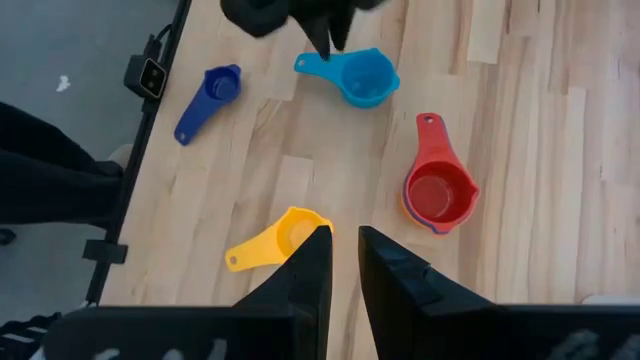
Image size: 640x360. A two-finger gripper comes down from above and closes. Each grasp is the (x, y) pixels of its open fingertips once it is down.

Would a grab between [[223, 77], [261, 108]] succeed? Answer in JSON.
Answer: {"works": false, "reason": "finger_hits_object"}

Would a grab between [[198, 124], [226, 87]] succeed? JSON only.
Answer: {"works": false, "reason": "too_narrow"}

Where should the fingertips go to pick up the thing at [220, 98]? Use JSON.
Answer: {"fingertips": [[194, 88], [233, 117]]}

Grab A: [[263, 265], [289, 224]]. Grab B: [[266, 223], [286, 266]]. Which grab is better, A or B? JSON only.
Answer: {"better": "B", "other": "too_narrow"}

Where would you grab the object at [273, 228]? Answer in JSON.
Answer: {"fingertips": [[264, 224], [289, 265]]}

